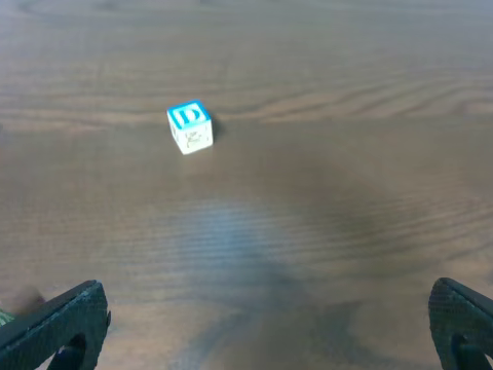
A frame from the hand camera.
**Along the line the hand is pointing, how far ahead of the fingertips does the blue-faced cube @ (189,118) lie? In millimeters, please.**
208 millimeters

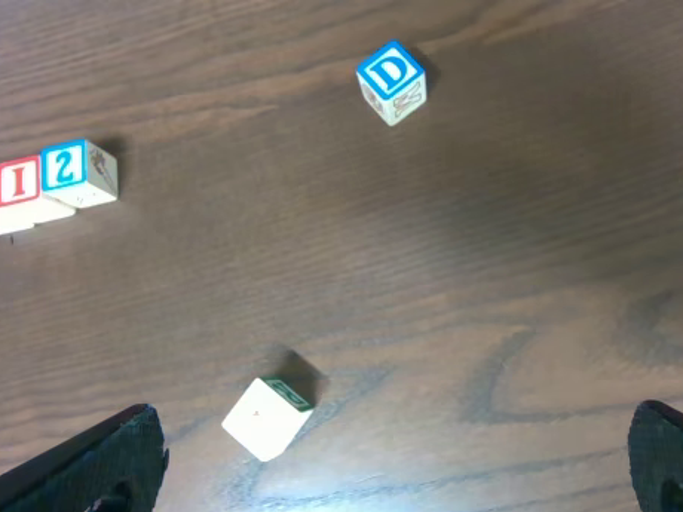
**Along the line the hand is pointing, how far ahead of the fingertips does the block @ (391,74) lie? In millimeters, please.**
224 millimeters

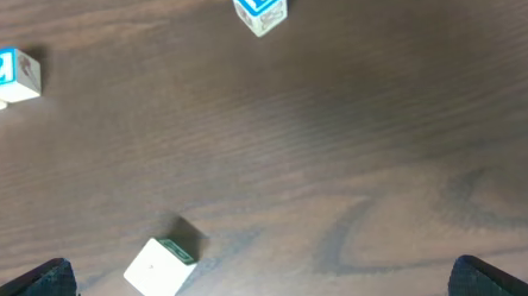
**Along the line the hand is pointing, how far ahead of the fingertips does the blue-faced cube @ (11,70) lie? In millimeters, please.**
211 millimeters

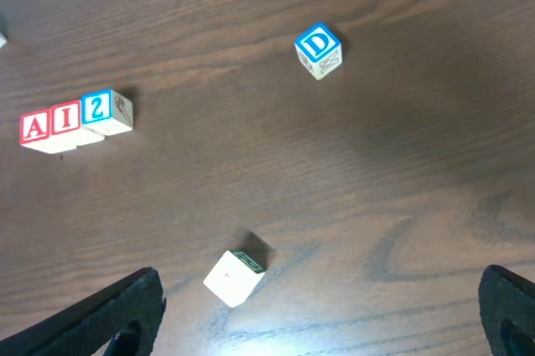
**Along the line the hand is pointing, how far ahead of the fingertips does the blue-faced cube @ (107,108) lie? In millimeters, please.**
211 millimeters

